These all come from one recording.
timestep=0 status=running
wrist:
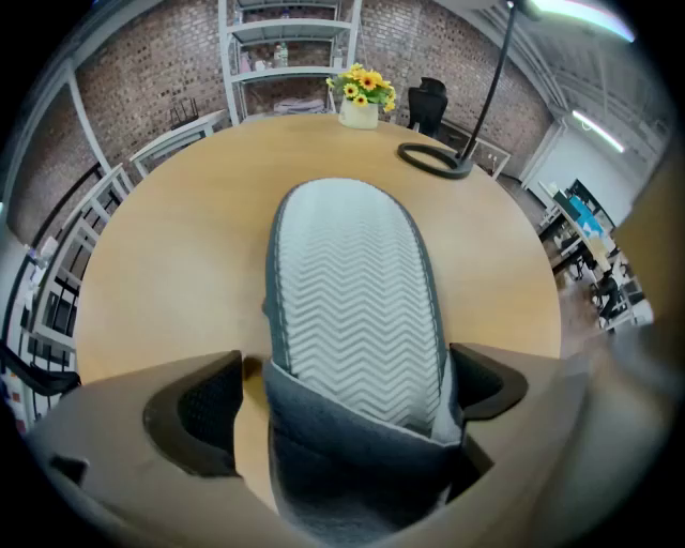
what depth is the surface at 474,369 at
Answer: around 0.056 m
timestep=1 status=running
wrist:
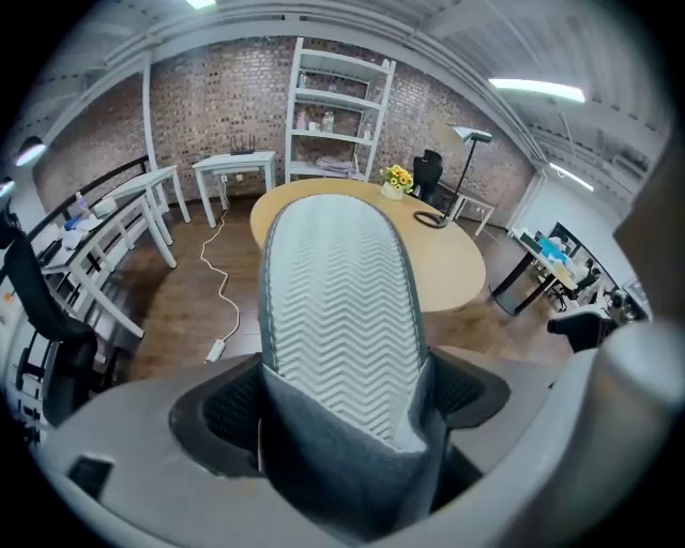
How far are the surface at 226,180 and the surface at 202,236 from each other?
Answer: around 1.355 m
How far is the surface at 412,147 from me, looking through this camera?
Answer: around 2.286 m
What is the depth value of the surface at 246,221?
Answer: around 2.041 m
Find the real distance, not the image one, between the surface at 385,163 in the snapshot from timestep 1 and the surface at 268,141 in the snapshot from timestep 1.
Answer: around 1.953 m
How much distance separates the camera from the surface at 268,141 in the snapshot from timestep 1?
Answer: around 1.900 m
